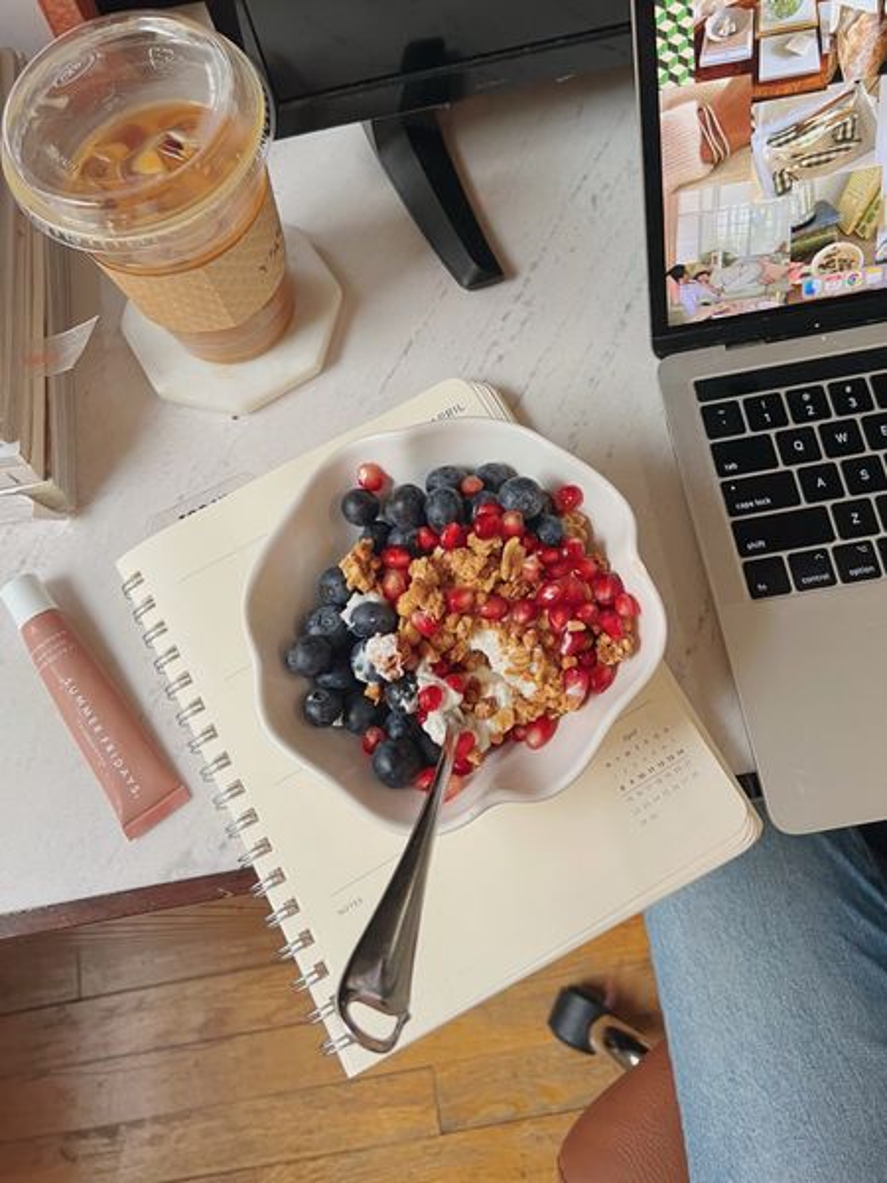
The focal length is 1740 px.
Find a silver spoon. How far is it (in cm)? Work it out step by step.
Pixel: (395, 925)
Edges: (359, 1043), (454, 724)
Size in pixels = sqrt((454 - 359)**2 + (1043 - 724)**2) = 333 px
Actual size ~ 12.1 cm
Distance from the camera = focal length * actual size / size in pixels = 1740 * 12.1 / 333 = 63.2 cm
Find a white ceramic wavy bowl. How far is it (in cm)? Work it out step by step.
Pixel: (336, 537)
Edges: (257, 695), (631, 525)
Size in pixels = sqrt((631 - 257)**2 + (695 - 525)**2) = 411 px
Actual size ~ 17.5 cm
Distance from the camera = focal length * actual size / size in pixels = 1740 * 17.5 / 411 = 74.1 cm
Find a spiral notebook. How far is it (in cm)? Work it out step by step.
Pixel: (474, 866)
Edges: (119, 570), (621, 919)
Size in pixels = sqrt((621 - 119)**2 + (919 - 570)**2) = 611 px
Actual size ~ 26.9 cm
Distance from the camera = focal length * actual size / size in pixels = 1740 * 26.9 / 611 = 76.6 cm
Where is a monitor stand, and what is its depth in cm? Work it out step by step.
Pixel: (434, 194)
Edges: (391, 117), (485, 286)
Size in pixels = sqrt((485 - 391)**2 + (286 - 117)**2) = 193 px
Actual size ~ 9.8 cm
Distance from the camera = focal length * actual size / size in pixels = 1740 * 9.8 / 193 = 88.4 cm
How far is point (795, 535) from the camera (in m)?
0.792
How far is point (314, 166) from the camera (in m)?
0.908
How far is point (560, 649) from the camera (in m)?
0.725
